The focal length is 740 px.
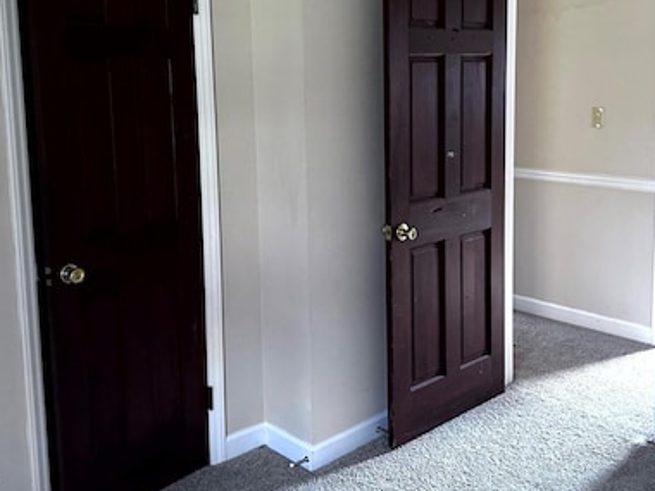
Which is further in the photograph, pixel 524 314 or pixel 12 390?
pixel 524 314

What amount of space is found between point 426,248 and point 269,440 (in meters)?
1.03

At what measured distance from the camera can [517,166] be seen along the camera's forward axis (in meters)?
4.55

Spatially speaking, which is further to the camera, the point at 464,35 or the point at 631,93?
the point at 631,93

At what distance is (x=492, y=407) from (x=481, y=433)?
26 centimetres

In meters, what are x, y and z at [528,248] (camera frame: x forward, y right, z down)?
(4.60, 1.26, 0.02)

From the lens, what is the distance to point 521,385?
3684mm

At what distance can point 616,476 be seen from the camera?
112 inches

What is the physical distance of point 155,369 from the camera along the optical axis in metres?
2.82

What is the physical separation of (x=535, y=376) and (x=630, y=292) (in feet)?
2.78

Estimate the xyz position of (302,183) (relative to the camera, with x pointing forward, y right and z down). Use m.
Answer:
(2.81, -0.09, -0.24)

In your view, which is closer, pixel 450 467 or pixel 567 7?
pixel 450 467

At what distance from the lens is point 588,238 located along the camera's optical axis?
4.27m

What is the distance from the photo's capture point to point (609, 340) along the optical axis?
419 centimetres

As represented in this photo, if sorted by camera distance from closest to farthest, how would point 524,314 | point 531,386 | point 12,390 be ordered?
point 12,390 < point 531,386 < point 524,314

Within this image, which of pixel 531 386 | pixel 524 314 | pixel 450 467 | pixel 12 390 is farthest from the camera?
pixel 524 314

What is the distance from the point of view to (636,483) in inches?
110

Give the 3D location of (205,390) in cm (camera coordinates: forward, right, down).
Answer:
(300, -47, 56)

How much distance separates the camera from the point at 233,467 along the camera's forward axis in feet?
10.0

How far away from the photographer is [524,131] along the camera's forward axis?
4.49 metres

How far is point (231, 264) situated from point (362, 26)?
42.3 inches

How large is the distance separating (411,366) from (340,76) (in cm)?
122

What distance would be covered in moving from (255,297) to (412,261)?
658 millimetres
